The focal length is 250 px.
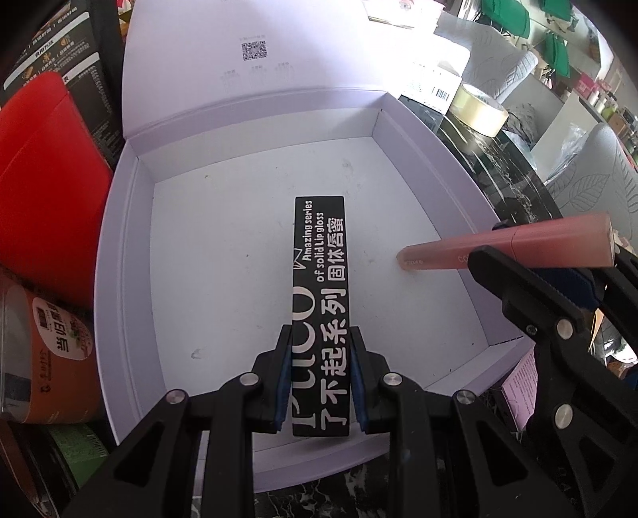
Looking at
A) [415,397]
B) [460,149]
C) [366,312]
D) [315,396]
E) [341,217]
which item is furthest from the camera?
[460,149]

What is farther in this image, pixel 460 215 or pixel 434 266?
pixel 460 215

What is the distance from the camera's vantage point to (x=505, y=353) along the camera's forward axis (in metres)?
0.106

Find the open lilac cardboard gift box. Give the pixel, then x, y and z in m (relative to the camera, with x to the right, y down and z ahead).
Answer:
(120,255), at (-0.113, -0.008, 0.106)

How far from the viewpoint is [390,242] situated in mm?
166

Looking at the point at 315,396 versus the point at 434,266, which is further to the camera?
the point at 434,266

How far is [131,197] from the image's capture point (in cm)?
12.7

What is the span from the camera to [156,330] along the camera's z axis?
0.126 metres

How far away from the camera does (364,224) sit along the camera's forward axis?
0.170 metres

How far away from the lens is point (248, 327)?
0.442 feet

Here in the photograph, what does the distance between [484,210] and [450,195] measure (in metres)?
0.031

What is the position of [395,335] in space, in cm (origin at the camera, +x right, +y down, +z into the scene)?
(4.7, 4.0, 14.0)

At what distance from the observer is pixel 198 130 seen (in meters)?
0.148

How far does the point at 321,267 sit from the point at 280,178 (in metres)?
0.104

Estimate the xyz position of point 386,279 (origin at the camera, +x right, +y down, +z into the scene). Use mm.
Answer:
(45, 7, 154)

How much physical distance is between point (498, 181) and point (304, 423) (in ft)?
1.028

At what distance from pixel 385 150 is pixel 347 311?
170mm

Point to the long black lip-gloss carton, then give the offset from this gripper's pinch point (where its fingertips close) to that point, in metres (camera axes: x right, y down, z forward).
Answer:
(321, 287), offset (0.002, -0.027, -0.023)

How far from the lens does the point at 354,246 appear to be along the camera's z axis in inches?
6.38
